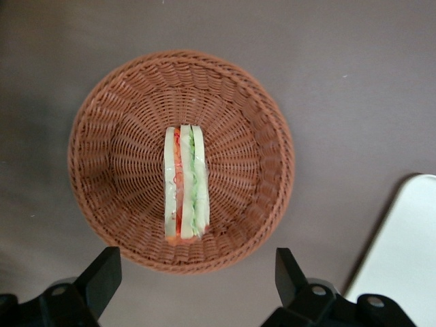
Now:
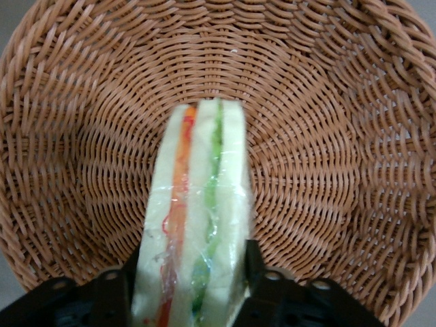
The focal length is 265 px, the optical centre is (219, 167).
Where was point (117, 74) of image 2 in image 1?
[133, 109]
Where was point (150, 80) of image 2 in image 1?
[151, 113]
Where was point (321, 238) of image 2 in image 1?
[241, 197]
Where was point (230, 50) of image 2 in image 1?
[191, 99]
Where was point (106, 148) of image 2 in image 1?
[127, 148]
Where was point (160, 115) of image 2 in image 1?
[156, 132]
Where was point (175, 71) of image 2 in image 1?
[164, 110]
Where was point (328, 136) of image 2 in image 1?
[241, 143]
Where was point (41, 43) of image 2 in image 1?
[100, 99]
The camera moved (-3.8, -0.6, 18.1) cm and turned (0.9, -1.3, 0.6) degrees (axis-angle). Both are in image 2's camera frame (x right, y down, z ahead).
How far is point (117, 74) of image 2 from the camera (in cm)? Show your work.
Same point in image 1: (133, 109)
Lens distortion: small
Corrected for the turn = (133, 109) rotated by (-0.9, 1.3, -0.6) degrees = (139, 115)
Shift in y = 115 - 74 = 41 px
Pixels from centre = 115 - 167 = -52 px
Depth = (focal length * move down - pixels from centre * move ahead) / shift = (265 * (-0.6) - (-52) * 18.1) / 41 = (-159 - (-941.2)) / 41 = 782.2 / 41 = 19.1 cm
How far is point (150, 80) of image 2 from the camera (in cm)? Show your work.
Same point in image 1: (151, 113)
Lens distortion: small
Corrected for the turn = (151, 113) rotated by (-0.9, 1.3, -0.6) degrees = (157, 118)
Shift in y = 118 - 80 = 38 px
Pixels from centre = 118 - 167 = -49 px
Depth = (focal length * move down - pixels from centre * move ahead) / shift = (265 * (-0.6) - (-49) * 18.1) / 38 = (-159 - (-886.9)) / 38 = 727.9 / 38 = 19.2 cm
